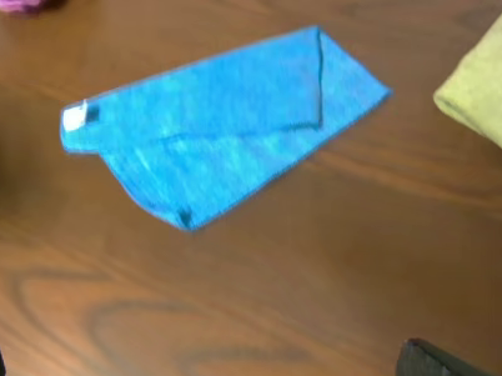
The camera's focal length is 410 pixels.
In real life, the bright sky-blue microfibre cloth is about 312 millimetres long.
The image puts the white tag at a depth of 470 millimetres.
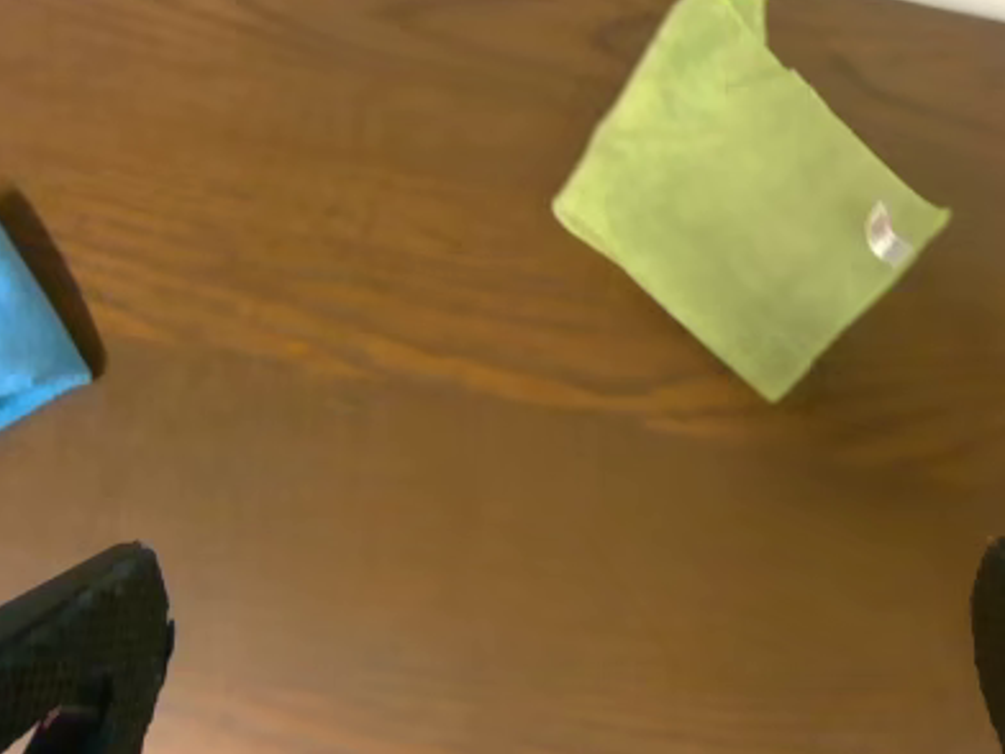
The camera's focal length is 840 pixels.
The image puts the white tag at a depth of 508 millimetres.
